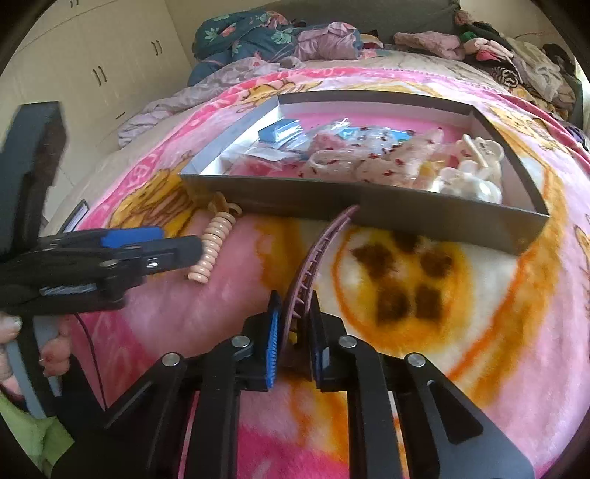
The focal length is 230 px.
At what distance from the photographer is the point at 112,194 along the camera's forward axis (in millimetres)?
339

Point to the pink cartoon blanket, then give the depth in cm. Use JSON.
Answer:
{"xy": [461, 313], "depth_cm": 10.0}

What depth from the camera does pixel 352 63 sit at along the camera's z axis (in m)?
0.716

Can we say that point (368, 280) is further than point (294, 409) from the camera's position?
Yes

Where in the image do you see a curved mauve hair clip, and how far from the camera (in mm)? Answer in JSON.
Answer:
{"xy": [317, 251], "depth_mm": 118}

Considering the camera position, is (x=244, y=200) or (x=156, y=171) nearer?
(x=244, y=200)

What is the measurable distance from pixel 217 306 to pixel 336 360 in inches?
3.76

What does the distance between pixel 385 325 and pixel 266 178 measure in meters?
0.116

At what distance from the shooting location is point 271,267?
0.488 feet

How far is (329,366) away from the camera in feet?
0.227

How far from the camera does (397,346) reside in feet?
0.338

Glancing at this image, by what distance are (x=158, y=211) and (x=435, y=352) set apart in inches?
11.17

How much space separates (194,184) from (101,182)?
1.966 feet

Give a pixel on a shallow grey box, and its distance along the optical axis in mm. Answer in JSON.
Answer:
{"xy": [369, 199], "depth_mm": 128}

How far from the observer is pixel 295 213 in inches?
6.52

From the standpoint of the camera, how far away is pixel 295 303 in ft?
0.347

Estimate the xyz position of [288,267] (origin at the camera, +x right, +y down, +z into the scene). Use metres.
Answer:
(-0.002, 0.016, 0.145)

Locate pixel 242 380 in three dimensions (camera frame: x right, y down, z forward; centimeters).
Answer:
(-1.7, 4.7, 6.5)

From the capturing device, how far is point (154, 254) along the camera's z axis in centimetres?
10.3

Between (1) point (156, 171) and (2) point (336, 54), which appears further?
(2) point (336, 54)
